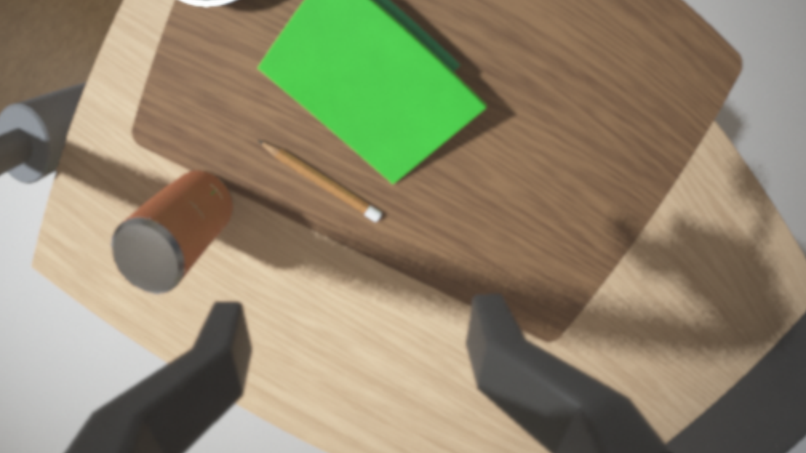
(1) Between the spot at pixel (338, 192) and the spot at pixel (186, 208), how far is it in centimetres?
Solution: About 13.3 centimeters
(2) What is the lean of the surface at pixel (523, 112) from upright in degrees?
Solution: About 90°
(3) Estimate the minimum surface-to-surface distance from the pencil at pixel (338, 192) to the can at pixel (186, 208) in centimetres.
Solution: About 5.4 centimeters
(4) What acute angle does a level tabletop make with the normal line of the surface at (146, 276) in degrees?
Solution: About 90°
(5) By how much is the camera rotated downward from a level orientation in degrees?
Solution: About 66°
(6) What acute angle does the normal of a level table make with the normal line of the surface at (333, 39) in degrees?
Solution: About 22°
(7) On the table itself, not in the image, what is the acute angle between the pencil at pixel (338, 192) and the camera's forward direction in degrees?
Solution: About 56°
